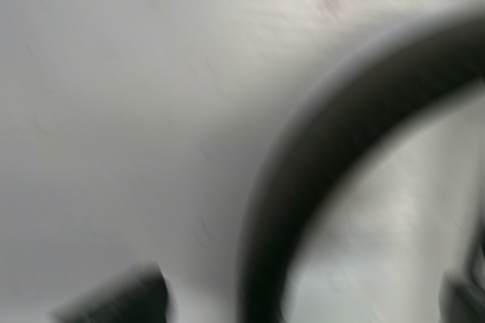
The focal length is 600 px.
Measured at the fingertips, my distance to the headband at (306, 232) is 2.0 centimetres.
